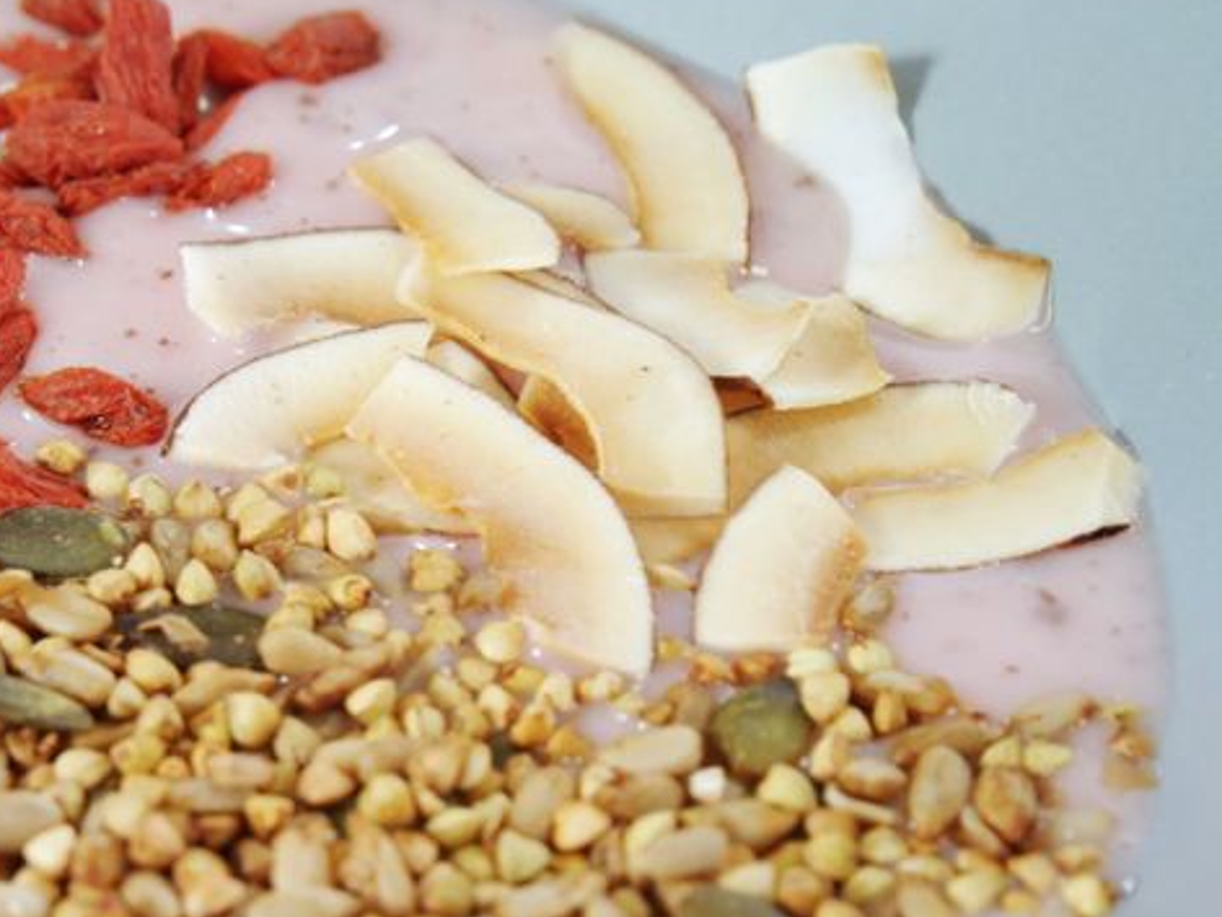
Prompt: Report the longest visible dimension of the toasted coconut chip located at (596, 382). (in centimetres)
Response: 2.8

